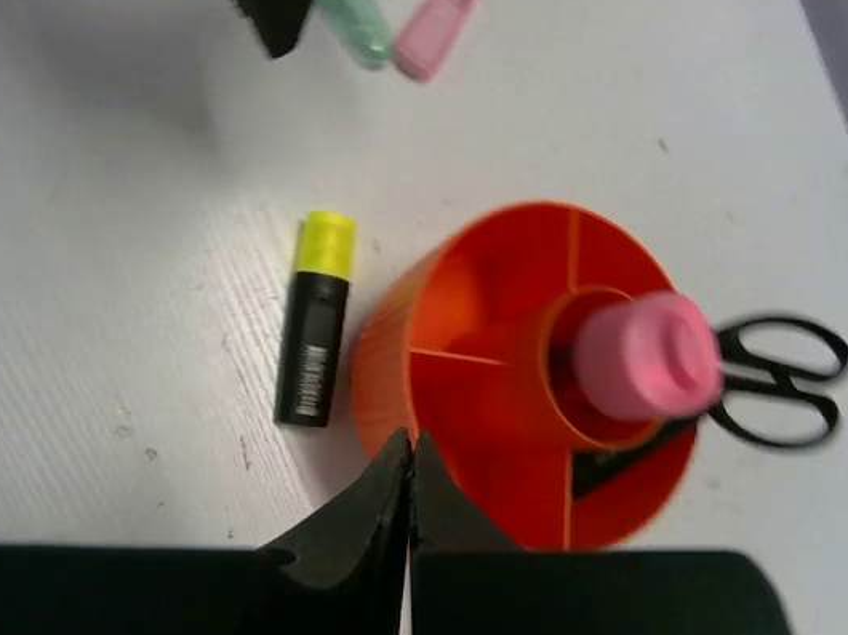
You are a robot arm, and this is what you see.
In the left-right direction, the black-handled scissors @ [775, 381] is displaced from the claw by 6 in right.
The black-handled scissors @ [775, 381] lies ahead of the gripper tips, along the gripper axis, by 4 in.
